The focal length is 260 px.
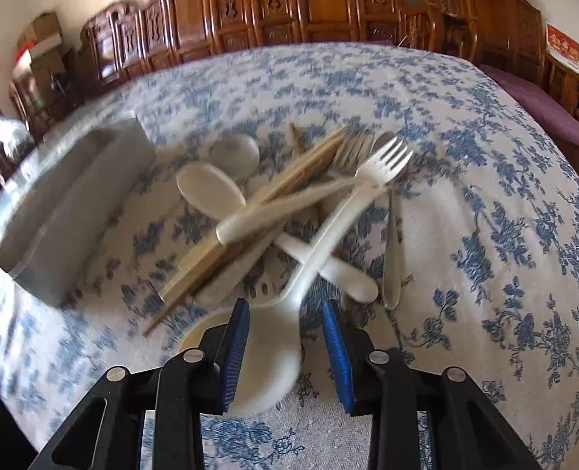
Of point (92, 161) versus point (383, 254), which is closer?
point (383, 254)

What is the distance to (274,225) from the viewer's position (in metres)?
0.155

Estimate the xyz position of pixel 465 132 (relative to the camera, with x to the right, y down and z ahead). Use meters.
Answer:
(0.189, -0.112, 0.219)

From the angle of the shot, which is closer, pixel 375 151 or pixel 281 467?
pixel 281 467

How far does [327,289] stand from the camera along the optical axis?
0.456 ft

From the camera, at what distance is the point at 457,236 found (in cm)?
14.6

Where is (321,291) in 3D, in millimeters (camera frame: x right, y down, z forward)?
(17, 30, 139)

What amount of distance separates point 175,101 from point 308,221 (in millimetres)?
363

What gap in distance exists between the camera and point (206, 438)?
0.095 meters

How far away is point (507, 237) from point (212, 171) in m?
0.221

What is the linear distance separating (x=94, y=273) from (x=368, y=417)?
0.710 feet

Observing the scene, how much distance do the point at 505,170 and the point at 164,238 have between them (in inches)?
12.00

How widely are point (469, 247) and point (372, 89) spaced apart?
0.835 ft

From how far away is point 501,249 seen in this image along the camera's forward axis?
134 millimetres

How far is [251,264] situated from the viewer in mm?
144

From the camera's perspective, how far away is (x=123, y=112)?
1.375ft

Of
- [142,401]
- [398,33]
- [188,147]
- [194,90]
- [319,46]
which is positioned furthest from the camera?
[398,33]

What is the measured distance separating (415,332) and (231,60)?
0.629 metres

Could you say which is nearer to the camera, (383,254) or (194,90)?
(383,254)

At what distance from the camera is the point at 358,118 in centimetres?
24.6

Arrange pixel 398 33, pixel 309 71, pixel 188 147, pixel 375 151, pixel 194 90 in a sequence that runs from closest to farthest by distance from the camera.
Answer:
1. pixel 375 151
2. pixel 188 147
3. pixel 309 71
4. pixel 194 90
5. pixel 398 33

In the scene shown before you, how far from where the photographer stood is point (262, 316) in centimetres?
12.3

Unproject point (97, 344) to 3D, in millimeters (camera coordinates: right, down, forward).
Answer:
(-130, 73, 131)
